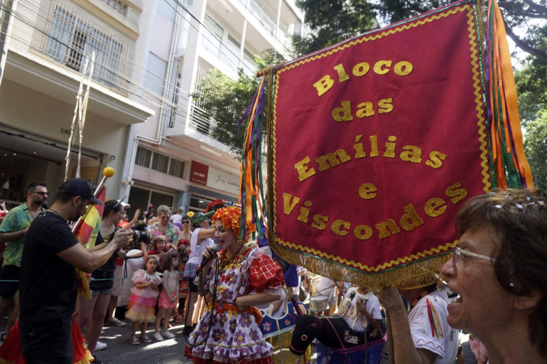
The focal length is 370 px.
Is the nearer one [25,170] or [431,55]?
[431,55]

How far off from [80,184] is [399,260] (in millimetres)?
2426

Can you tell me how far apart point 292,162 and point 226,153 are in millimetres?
14529

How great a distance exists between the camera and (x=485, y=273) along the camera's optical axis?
1189mm

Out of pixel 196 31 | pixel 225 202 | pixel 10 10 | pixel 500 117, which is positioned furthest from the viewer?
pixel 196 31

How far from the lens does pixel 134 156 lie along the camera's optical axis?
12.9 m

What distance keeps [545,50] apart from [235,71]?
1245 cm

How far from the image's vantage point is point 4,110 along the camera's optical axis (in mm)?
9102

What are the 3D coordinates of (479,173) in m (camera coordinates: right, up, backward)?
(0.95, 0.04, -1.72)

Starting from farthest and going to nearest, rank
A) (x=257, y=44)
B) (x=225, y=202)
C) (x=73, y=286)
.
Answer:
1. (x=257, y=44)
2. (x=225, y=202)
3. (x=73, y=286)

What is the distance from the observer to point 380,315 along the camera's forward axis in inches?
151

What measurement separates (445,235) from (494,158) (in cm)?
41

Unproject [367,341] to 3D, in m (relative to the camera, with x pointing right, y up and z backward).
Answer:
(0.92, -1.56, -3.64)

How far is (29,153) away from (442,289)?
12.6 m

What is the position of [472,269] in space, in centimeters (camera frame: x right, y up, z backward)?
(65, -29, -122)

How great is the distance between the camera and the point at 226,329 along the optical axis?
2.92m

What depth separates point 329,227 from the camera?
208 cm

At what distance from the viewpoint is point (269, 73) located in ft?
8.48

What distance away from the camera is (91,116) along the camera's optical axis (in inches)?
438

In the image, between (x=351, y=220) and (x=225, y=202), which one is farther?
(x=225, y=202)

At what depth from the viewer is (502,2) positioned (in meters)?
7.73

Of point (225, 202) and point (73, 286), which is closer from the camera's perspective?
point (73, 286)

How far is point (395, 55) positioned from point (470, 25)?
37 cm
